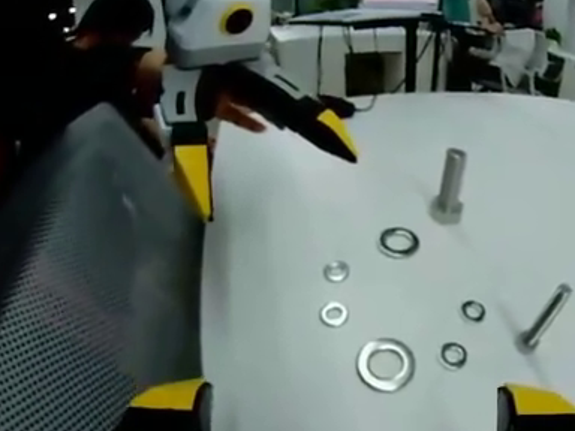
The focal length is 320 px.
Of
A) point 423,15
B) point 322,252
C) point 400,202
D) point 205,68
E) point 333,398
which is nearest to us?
point 333,398

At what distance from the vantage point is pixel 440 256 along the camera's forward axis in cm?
23.5

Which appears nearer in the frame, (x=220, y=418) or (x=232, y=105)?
(x=220, y=418)

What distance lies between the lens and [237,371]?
0.612 feet

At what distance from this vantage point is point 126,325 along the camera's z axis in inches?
7.58

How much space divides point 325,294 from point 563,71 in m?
3.668

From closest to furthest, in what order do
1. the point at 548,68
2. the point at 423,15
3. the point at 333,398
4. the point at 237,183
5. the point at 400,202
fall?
1. the point at 333,398
2. the point at 400,202
3. the point at 237,183
4. the point at 423,15
5. the point at 548,68

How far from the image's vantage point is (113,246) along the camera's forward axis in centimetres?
22.1

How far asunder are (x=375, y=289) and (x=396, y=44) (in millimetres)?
2046

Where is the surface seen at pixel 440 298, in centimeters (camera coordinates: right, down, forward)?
(10.9, 5.9, 20.3)

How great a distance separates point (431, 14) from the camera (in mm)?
546

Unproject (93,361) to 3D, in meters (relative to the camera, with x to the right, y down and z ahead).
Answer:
(-0.120, 0.080, 0.150)

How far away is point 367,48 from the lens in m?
1.825

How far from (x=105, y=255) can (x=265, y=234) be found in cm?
14.3

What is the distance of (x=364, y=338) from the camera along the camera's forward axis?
191mm

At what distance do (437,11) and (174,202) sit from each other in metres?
0.659

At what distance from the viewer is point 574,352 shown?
0.454 ft

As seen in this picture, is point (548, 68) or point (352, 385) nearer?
point (352, 385)

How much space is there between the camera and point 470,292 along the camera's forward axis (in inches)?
7.94

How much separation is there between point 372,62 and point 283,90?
1.991 metres

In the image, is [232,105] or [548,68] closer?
[232,105]

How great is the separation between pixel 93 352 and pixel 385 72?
7.366 ft

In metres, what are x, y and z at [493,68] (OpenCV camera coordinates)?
(1.380, -1.104, 1.731)
